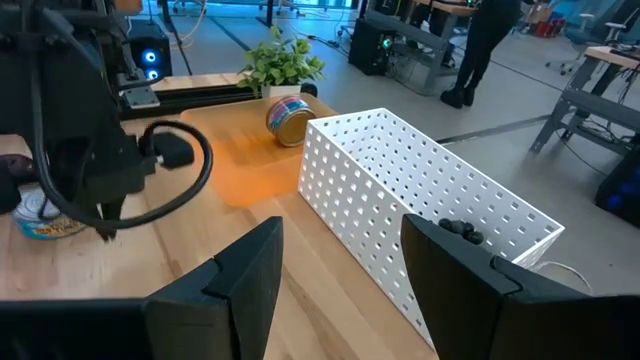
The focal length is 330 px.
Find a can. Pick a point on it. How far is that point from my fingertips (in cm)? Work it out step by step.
Where the fingertips would meet: at (350, 232), depth ≈ 10.9 cm
Can: at (290, 113), depth ≈ 55.5 cm
Forward = object depth − fingertip depth = 55.5 − 10.9 = 44.6 cm
Right of the fingertips ≈ -5.8 cm
Down from the fingertips ≈ -12.6 cm
Total distance = √(forward² + right² + down²) = √(44.6² + (-5.8)² + (-12.6)²) = 46.7 cm
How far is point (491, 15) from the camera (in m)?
2.735
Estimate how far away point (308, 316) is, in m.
0.342
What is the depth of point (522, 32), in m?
5.885
